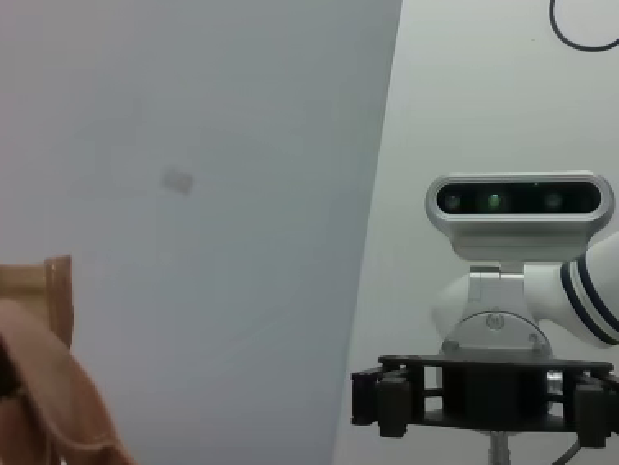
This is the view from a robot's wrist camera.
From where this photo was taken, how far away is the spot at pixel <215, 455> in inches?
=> 45 in
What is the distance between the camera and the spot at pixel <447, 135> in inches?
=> 73 in
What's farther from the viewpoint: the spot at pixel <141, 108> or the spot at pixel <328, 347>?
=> the spot at pixel <328, 347>
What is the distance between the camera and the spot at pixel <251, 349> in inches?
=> 44 in
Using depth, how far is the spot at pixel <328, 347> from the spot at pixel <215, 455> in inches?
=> 7 in
